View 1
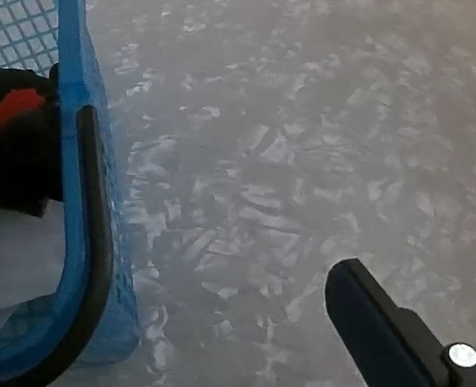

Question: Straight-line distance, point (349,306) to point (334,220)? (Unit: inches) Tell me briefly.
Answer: Somewhere around 6.1 in.

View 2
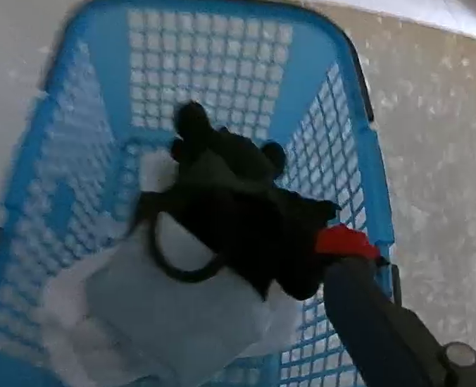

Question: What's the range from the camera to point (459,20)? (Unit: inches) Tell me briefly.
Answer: It's about 49.8 in away.

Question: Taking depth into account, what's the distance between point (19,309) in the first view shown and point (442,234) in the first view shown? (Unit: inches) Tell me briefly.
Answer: I'd say 9.8 in.

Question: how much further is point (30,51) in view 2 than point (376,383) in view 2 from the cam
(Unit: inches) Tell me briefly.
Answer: Estimated 10.4 in.

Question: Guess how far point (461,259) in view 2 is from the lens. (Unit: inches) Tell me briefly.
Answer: It's about 12.6 in away.

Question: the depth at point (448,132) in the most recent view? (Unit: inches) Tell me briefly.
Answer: It's 15.3 in away.

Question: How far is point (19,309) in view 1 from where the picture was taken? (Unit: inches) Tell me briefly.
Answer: Its depth is about 8.2 in.

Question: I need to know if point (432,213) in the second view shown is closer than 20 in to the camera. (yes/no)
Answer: yes

